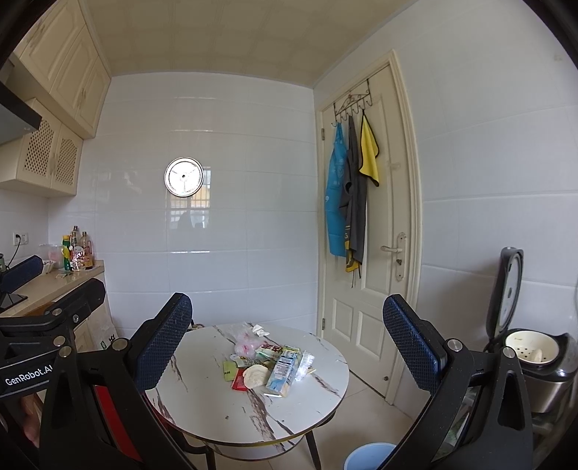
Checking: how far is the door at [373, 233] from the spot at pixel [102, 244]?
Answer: approximately 1.75 meters
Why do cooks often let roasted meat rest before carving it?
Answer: Resting helps the meat hold on to its juices, so less runs out when it is cut.
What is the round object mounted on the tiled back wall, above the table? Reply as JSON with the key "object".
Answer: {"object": "clock"}
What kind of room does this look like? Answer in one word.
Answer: Kitchen
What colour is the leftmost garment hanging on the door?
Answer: The leftmost garment is blue.
